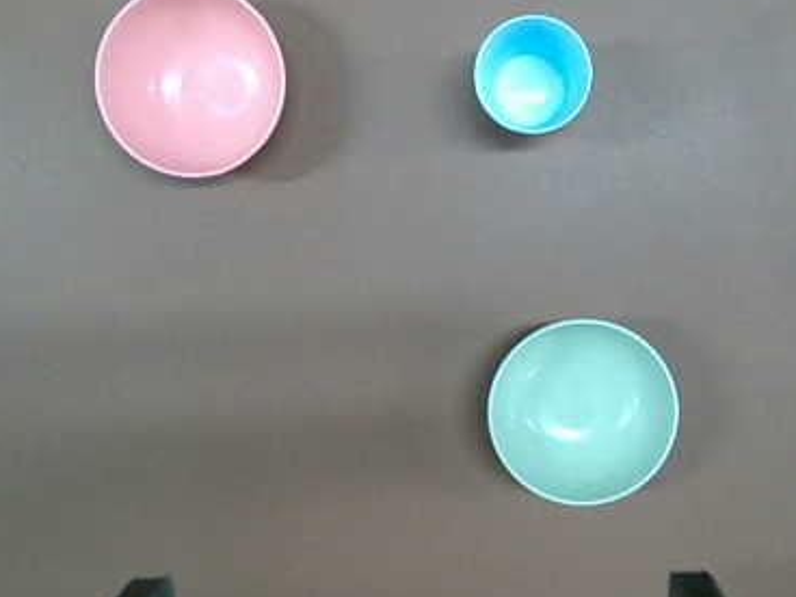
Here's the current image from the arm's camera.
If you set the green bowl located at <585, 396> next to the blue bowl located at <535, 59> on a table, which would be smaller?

blue bowl

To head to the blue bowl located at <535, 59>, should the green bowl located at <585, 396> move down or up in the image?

up

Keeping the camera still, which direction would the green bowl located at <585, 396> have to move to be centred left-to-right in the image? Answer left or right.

left

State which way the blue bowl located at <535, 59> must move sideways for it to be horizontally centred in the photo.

left

